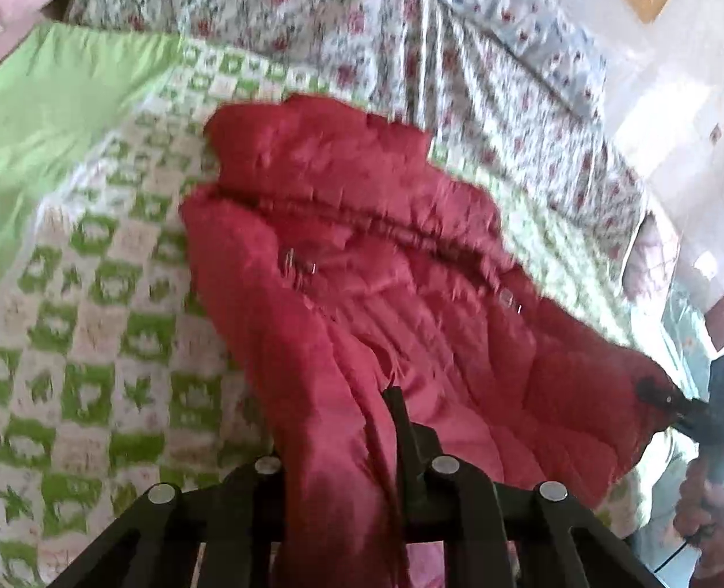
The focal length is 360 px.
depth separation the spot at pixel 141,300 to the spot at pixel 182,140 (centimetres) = 15
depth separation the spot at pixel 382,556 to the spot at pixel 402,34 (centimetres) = 45
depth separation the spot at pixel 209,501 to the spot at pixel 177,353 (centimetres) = 16
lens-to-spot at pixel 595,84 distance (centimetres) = 63
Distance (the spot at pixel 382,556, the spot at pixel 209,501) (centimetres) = 5
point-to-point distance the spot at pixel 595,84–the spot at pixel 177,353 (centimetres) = 100
